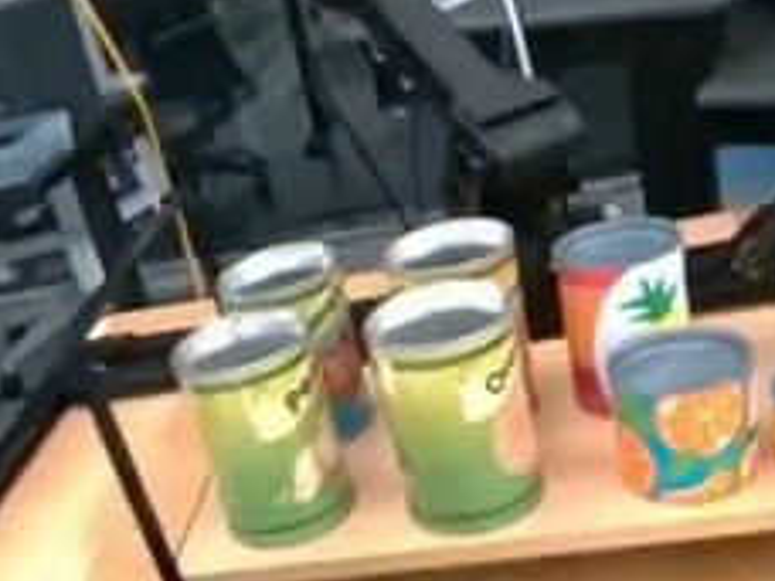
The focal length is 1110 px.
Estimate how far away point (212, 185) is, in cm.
385.0
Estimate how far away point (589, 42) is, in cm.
103.2
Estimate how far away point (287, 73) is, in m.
3.669
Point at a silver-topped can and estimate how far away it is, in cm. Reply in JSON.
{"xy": [280, 276], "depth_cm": 60.1}
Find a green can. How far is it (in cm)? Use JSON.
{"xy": [243, 361], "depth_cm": 50.0}
